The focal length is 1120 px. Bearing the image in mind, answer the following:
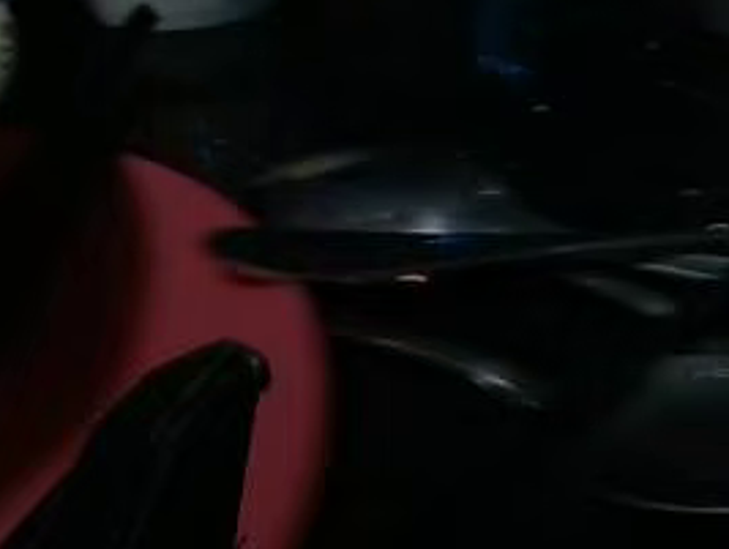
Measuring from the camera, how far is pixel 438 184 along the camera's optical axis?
261mm

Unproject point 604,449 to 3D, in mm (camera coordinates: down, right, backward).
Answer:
(30, 42, -195)

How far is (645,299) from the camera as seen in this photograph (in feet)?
0.747

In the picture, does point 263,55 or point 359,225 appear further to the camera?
point 263,55

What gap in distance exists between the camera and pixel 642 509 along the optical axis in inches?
7.20

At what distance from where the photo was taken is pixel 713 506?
17.8cm

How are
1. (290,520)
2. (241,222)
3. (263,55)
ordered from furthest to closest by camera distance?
(263,55) > (241,222) > (290,520)

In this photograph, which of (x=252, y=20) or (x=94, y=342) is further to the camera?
(x=252, y=20)

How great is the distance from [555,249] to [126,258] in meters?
0.089

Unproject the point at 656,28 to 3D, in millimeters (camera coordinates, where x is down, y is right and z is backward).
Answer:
(-86, 102, -377)

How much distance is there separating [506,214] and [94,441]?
0.170 meters

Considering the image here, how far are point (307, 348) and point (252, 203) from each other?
0.249 feet

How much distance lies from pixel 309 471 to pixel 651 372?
0.071m

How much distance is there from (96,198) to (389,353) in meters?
0.077

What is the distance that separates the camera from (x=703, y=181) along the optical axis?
28.7 centimetres

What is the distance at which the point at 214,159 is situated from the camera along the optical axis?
294 mm

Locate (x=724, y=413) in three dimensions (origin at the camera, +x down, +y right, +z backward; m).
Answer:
(0.025, 0.065, -0.198)

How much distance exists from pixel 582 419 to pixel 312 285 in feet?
0.208

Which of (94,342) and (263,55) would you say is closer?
(94,342)

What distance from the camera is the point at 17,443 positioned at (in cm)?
19.5

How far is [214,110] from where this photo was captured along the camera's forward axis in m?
0.319

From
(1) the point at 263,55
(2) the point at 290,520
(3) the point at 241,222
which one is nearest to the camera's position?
(2) the point at 290,520

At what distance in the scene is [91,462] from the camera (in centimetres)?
8.8
